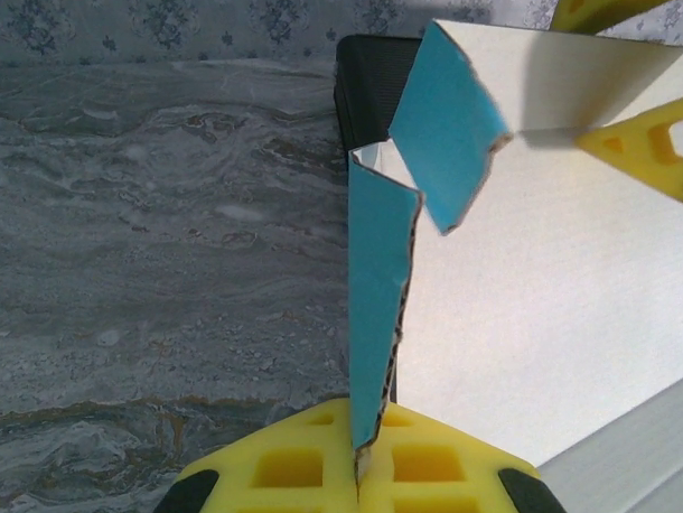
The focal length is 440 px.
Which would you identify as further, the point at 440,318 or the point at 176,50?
the point at 176,50

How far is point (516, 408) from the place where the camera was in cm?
15.3

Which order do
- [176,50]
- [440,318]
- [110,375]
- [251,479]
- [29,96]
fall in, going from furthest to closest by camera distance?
[176,50], [29,96], [110,375], [440,318], [251,479]

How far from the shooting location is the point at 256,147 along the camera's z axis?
0.358 meters

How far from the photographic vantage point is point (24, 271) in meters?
0.252

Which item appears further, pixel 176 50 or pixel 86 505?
pixel 176 50

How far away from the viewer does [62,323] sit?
0.757ft

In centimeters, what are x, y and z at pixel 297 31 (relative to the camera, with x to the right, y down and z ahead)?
(-4.9, -25.0, 48.9)

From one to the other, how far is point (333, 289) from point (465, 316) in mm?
134

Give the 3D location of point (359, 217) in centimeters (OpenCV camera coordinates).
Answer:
(0.3, -0.6, 6.5)

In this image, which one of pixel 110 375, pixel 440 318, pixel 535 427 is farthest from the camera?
pixel 110 375

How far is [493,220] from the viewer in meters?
0.129

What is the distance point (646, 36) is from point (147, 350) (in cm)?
78.6

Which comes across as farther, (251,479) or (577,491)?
(577,491)

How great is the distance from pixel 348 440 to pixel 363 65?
308mm

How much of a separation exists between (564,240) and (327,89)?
34.7cm

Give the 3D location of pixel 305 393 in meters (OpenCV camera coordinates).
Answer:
(-0.018, 0.066, 0.213)

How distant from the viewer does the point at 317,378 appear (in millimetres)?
219

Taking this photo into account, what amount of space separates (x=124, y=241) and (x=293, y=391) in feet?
0.485

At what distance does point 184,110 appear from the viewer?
391 millimetres

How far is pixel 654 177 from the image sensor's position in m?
0.111

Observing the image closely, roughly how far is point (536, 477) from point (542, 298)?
9.7cm

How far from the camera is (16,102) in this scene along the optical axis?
0.379 m
